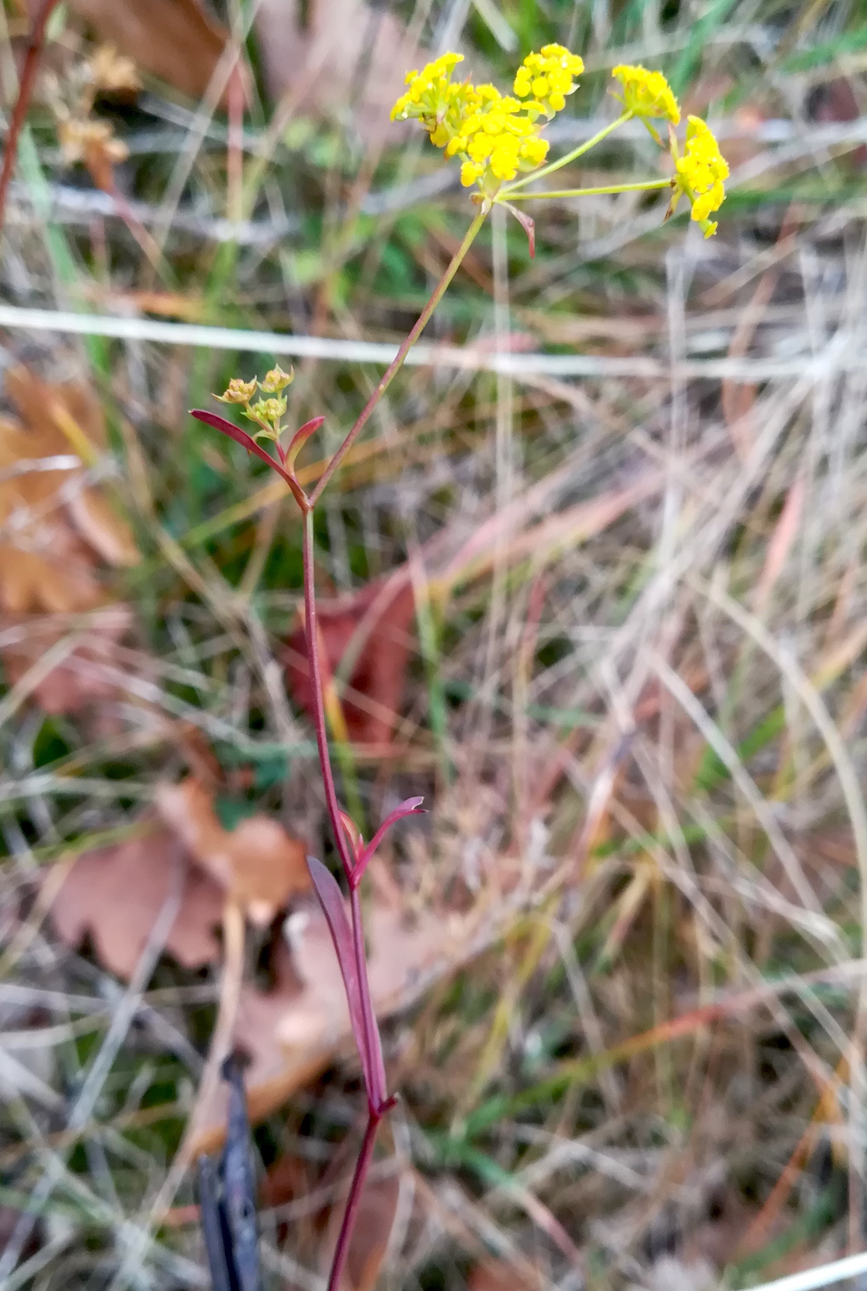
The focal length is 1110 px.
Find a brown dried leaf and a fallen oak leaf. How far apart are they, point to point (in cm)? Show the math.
Brown dried leaf: at (137, 903), depth ≈ 22.3 cm
Fallen oak leaf: at (320, 1000), depth ≈ 21.2 cm
Offset in the image plane ≈ 4.1 cm
Depth offset = 22.3 - 21.2 = 1.1 cm
Distance = √(offset in the image plane² + depth offset²) = √(4.1² + 1.1²) = 4.2 cm
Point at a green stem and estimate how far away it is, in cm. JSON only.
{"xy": [400, 353], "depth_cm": 10.8}
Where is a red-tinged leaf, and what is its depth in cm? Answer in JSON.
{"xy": [343, 954], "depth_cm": 12.6}
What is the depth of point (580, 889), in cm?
22.7
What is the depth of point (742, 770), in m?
0.236
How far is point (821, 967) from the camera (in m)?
0.236
